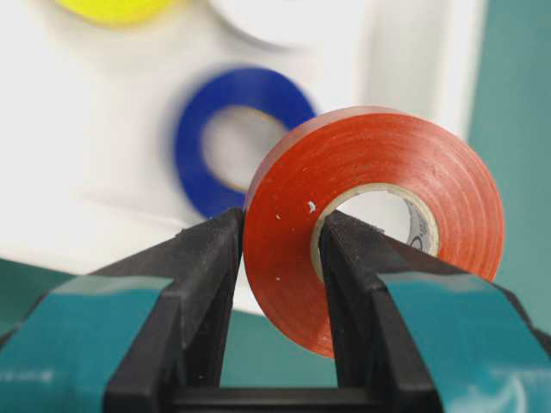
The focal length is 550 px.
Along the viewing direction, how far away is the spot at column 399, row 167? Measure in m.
Approximately 0.137 m
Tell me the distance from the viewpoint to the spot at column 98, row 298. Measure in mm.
Approximately 86 mm
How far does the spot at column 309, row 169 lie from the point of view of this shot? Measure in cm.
Approximately 13.8 cm
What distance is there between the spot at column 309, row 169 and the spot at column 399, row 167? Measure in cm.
Approximately 2.3 cm
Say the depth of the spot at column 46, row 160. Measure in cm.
Approximately 26.9 cm
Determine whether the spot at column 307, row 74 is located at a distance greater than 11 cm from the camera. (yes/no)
Yes
